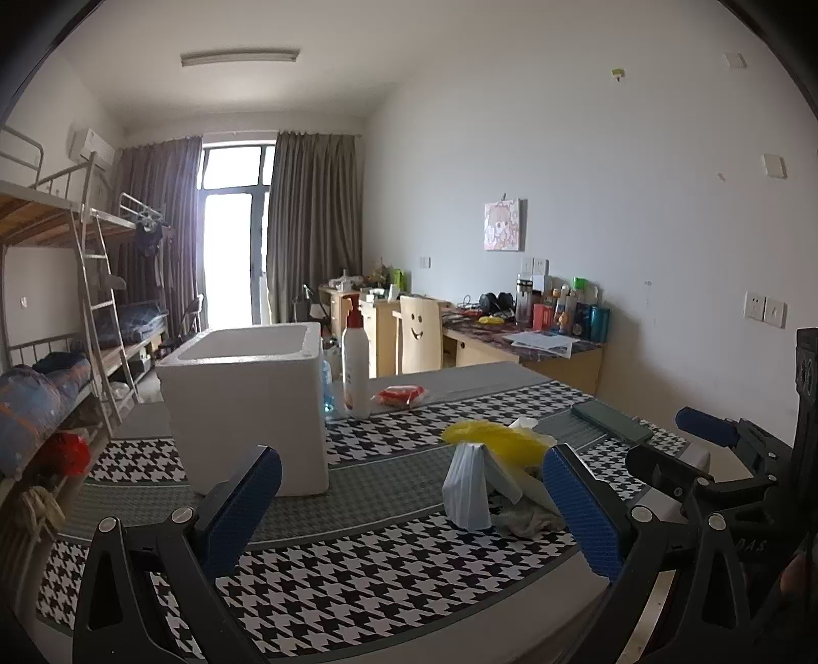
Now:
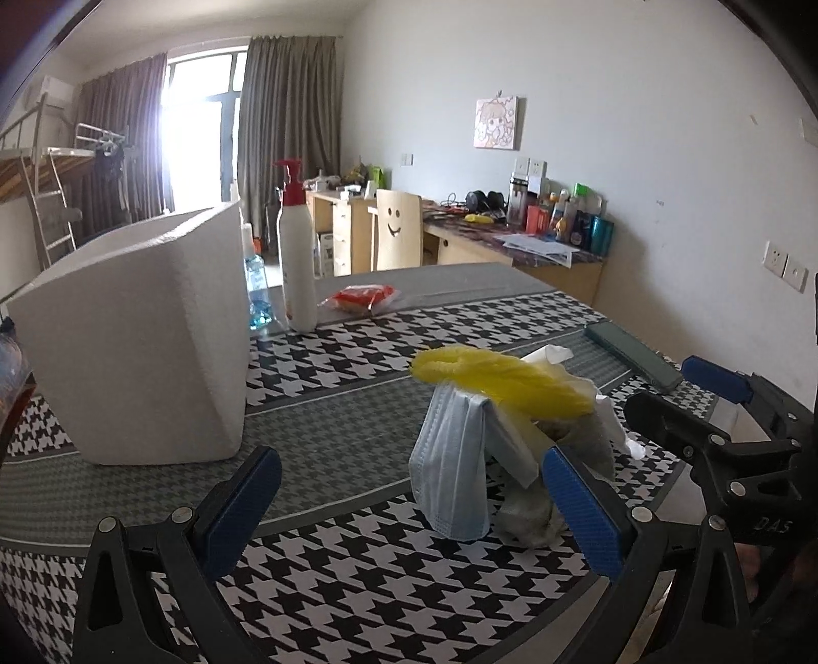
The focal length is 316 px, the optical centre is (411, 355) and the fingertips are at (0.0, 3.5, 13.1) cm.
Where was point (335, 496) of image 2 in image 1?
[395, 513]
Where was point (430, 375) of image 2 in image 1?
[451, 437]
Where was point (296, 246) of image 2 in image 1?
[357, 358]
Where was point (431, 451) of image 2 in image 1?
[455, 478]
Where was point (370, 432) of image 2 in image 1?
[415, 479]
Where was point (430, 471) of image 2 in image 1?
[455, 489]
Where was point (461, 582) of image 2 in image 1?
[476, 556]
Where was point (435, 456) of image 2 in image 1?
[457, 480]
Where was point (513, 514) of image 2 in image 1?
[507, 515]
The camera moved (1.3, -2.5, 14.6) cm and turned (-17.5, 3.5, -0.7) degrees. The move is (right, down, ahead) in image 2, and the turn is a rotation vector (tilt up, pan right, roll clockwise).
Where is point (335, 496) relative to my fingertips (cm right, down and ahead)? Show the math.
In image 1: (395, 513)
Lens distortion: too large to triangulate
Estimated depth: about 18.7 cm
Right of the camera: about -5.0 cm
Down from the camera: about 9.2 cm
From the fingertips = (right, down, depth) - fingertips = (-5.0, 9.2, 18.7) - (0.0, 3.5, 13.1) = (-5.0, 5.7, 5.6) cm
If I closed now, would that point be between the fingertips? no
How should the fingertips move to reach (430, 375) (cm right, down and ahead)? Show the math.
In image 1: (451, 437)
Lens distortion: too large to triangulate
Estimated depth: about 18.1 cm
Right of the camera = (x - centre x) * depth / focal length = (430 - 411) * 18.1 / 316 = 1.1 cm
Down from the camera = (y - centre y) * depth / focal length = (375 - 355) * 18.1 / 316 = 1.1 cm
From the fingertips = (right, down, depth) - fingertips = (1.1, 1.1, 18.1) - (0.0, 3.5, 13.1) = (1.1, -2.4, 5.0) cm
If I closed now, would that point be between the fingertips? no
